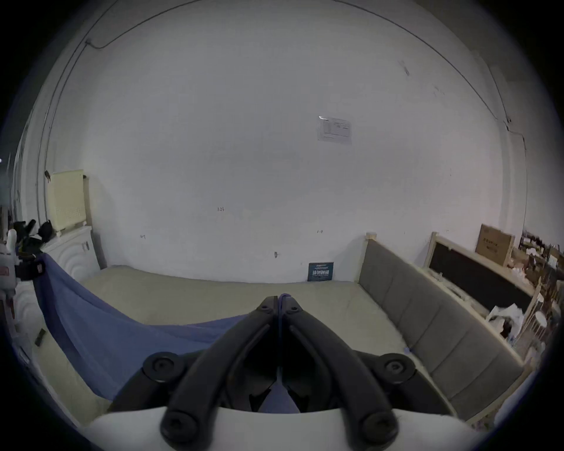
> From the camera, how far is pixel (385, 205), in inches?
39.5
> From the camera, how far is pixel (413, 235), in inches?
43.2
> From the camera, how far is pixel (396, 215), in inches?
40.6
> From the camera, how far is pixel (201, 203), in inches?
36.4
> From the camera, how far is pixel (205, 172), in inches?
34.8
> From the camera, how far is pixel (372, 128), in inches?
34.2
